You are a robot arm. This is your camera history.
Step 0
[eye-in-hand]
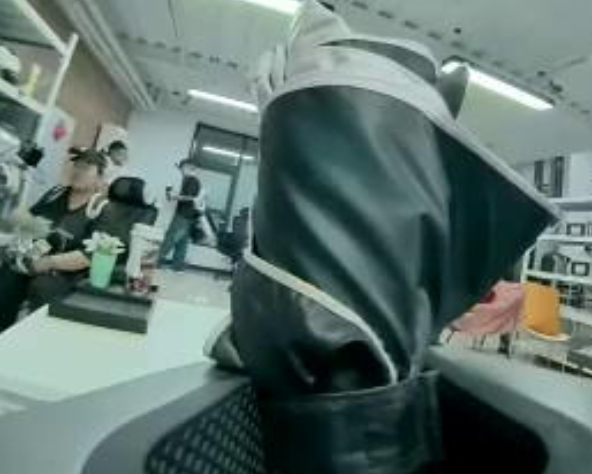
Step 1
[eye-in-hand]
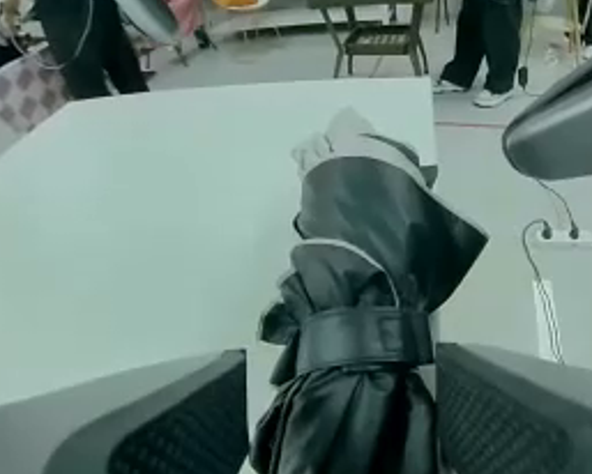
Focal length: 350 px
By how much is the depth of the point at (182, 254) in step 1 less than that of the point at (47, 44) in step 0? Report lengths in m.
1.59 m
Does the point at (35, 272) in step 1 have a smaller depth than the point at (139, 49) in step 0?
yes
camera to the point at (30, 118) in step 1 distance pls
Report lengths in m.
1.22 m
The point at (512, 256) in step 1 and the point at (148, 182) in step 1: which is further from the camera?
the point at (512, 256) in step 1
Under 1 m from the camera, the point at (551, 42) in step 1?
no
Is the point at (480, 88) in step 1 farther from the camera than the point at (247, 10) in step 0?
no
